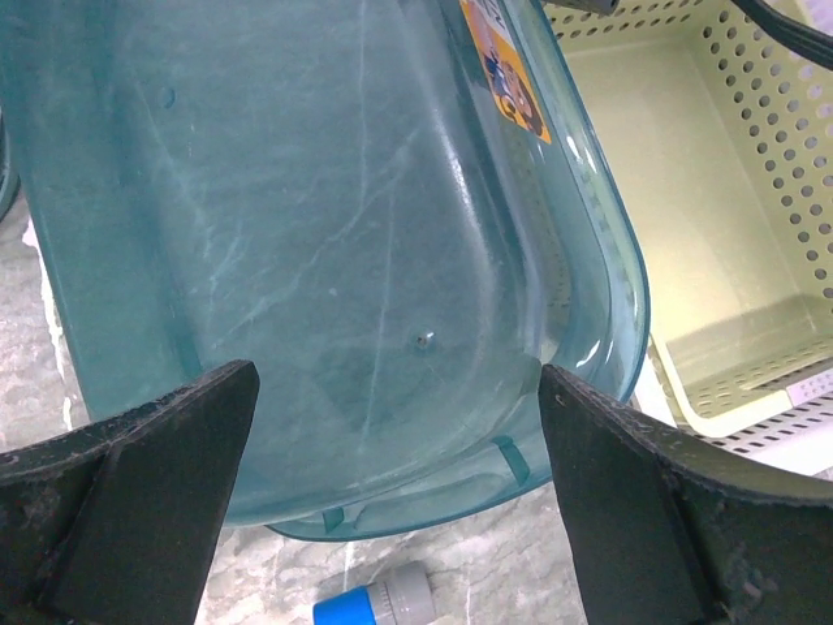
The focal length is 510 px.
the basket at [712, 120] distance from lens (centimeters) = 40.9
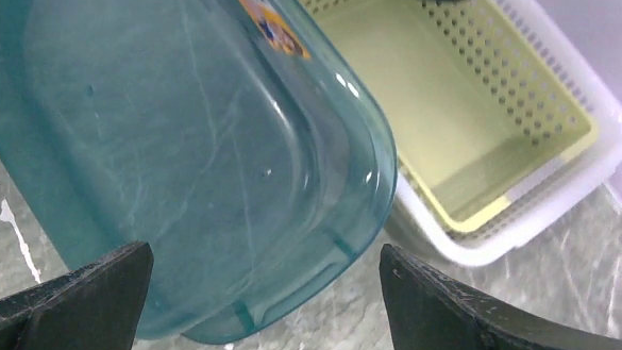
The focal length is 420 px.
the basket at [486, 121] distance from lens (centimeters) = 48.3
